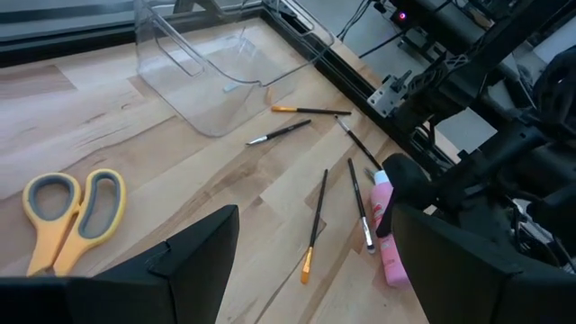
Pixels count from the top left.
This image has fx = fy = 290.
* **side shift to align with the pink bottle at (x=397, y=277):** 4.6 inches right
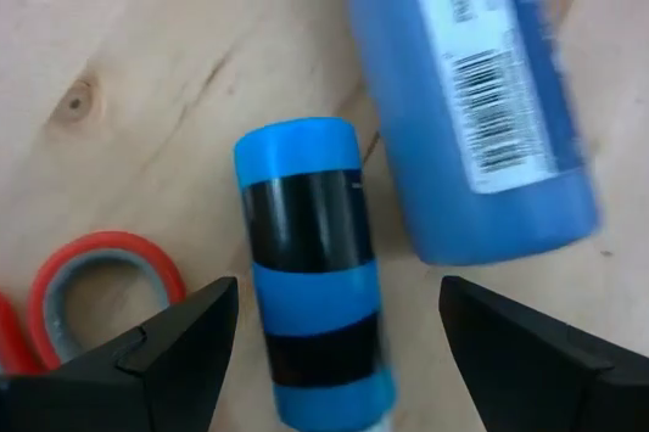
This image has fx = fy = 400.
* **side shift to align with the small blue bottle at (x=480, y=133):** 1.1 inches right
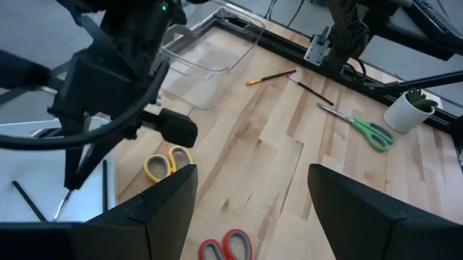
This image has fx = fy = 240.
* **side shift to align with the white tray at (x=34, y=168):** 11.6 inches left
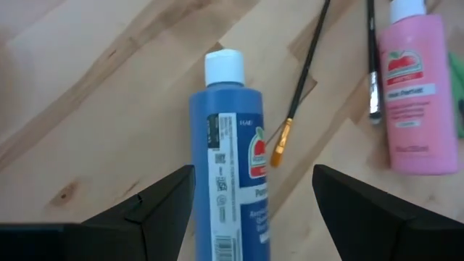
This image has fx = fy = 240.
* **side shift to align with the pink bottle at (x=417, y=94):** 5.7 inches right
